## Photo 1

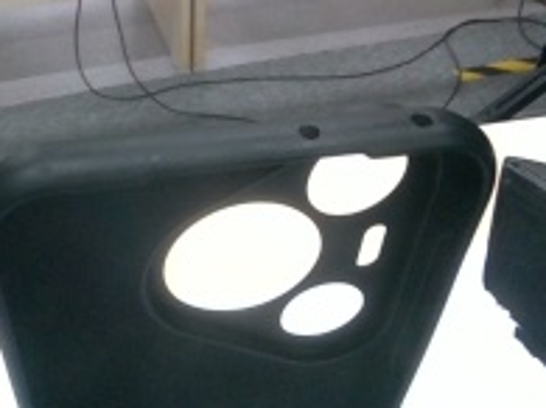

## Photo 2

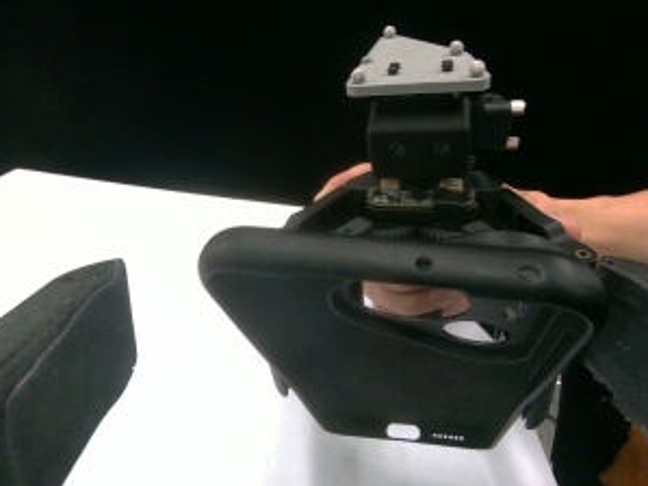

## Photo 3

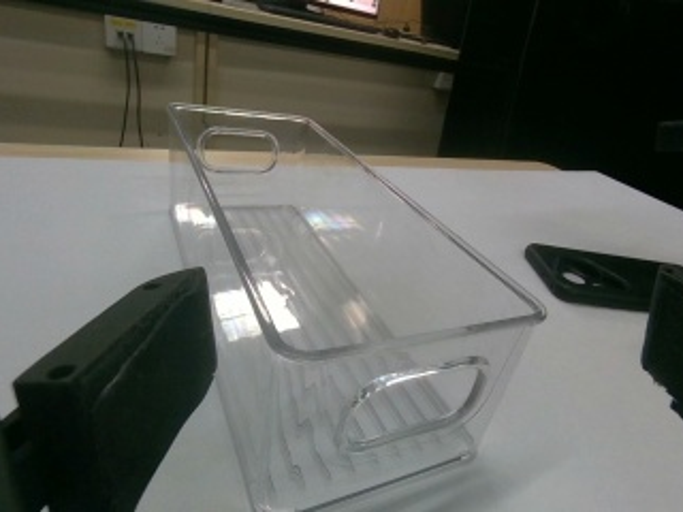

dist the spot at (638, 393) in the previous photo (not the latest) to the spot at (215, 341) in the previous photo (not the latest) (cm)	27
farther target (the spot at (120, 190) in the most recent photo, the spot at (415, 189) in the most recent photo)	spot at (415, 189) in the most recent photo
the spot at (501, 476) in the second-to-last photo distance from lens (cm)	25
